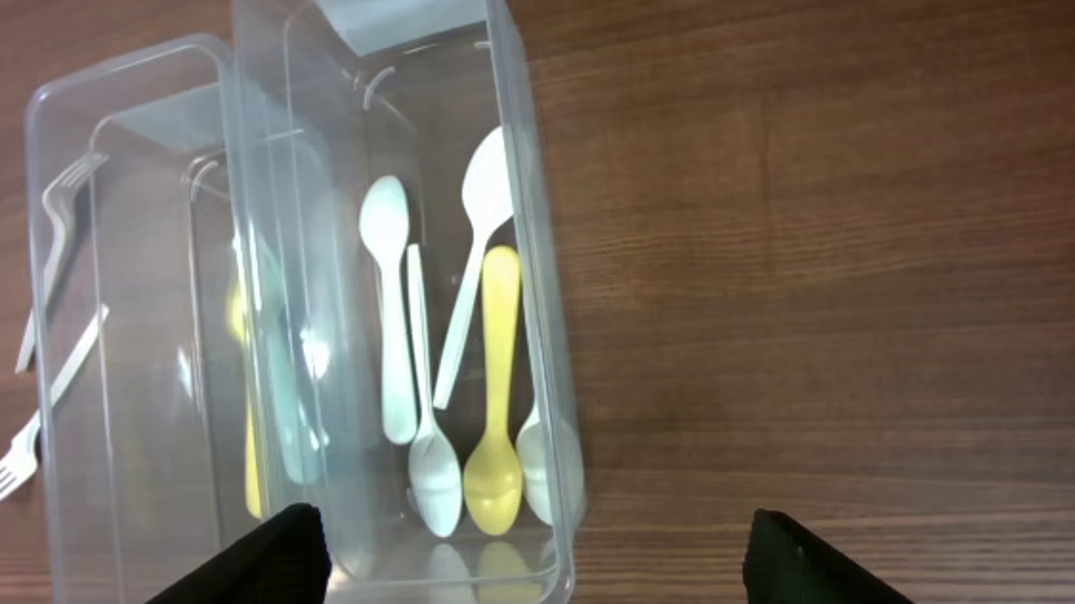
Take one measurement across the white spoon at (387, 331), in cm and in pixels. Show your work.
Actual size ≈ 15.8 cm
Edges: (381, 178), (393, 442)
Size in the image = √((393 - 381)² + (442 - 178)²) = 264 px
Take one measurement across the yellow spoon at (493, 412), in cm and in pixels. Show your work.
Actual size ≈ 15.8 cm
Edges: (493, 249), (493, 534)
Size in the image = 534 - 249 = 285 px
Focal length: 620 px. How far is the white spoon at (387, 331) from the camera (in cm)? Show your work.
Depth = focal length · actual size / size in the image = 620 · 15.8 / 264 = 37.1 cm
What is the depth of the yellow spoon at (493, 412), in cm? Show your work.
Depth = focal length · actual size / size in the image = 620 · 15.8 / 285 = 34.4 cm
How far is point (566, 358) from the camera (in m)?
0.350
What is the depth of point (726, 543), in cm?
32.3
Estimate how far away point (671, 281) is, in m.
0.340
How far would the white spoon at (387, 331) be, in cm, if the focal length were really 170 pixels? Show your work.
Depth = focal length · actual size / size in the image = 170 · 15.8 / 264 = 10.2 cm
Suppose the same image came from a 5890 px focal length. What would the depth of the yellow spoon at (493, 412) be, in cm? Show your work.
Depth = focal length · actual size / size in the image = 5890 · 15.8 / 285 = 326.5 cm
